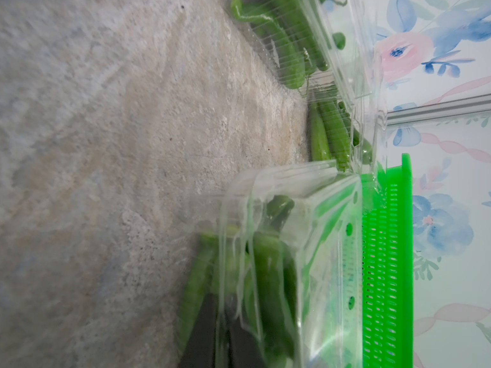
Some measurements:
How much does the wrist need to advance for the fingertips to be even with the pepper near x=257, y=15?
The pepper near x=257, y=15 is 128 mm ahead.
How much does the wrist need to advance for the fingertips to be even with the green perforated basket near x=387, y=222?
The green perforated basket near x=387, y=222 is 182 mm ahead.
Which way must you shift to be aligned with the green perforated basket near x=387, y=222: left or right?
Right for the green perforated basket near x=387, y=222.
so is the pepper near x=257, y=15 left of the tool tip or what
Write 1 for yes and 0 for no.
0
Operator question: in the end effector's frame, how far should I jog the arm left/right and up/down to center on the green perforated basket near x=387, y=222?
You'd move 234 mm to the right and 98 mm down.
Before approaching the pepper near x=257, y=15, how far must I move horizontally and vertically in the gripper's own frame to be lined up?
The alignment correction needed for the pepper near x=257, y=15 in gripper coordinates is 26 mm to the right and 118 mm up.
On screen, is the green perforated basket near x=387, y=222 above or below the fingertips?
The green perforated basket near x=387, y=222 appears above the fingertips in the image.
